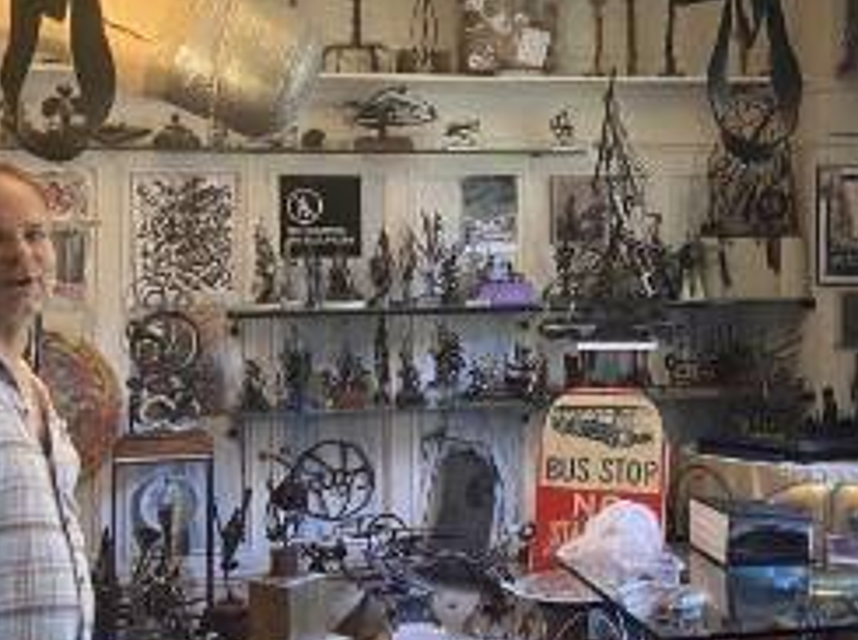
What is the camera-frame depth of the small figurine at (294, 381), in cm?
609.8
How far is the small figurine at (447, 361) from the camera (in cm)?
630.5
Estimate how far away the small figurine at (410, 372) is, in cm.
623.4
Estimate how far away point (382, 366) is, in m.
6.207
